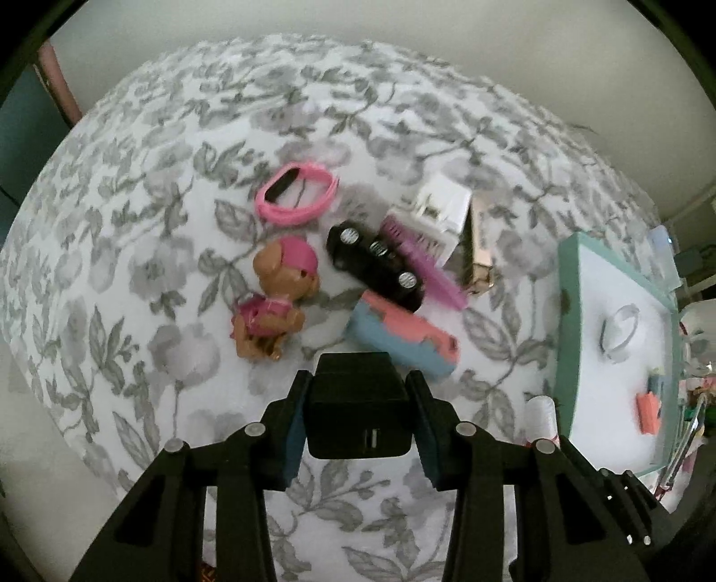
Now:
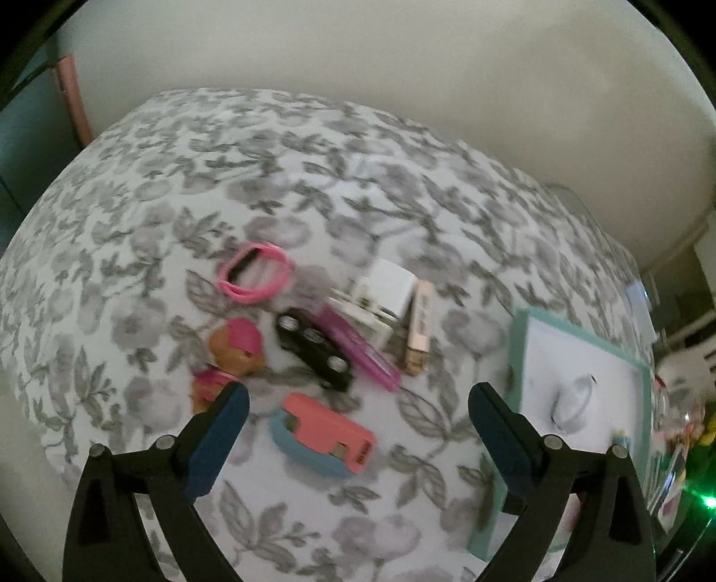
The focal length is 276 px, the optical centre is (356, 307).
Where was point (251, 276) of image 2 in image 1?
[291, 198]
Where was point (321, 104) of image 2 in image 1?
[337, 42]
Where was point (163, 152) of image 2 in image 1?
[170, 100]
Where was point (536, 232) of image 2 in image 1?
[569, 165]
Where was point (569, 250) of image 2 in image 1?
[599, 187]
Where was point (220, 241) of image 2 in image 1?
[250, 168]
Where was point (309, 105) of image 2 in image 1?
[324, 43]
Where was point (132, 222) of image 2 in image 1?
[144, 167]
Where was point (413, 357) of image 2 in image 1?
[478, 273]
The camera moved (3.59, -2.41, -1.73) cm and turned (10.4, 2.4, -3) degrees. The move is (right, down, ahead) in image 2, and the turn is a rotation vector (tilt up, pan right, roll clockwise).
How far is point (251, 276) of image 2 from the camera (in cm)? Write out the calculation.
In image 1: (291, 198)
Lens distortion: too large to triangulate
Depth by eye ≈ 22.9 cm
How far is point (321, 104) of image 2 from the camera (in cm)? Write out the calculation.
In image 1: (337, 42)
Lens distortion: too large to triangulate
Depth by eye ≈ 38.4 cm
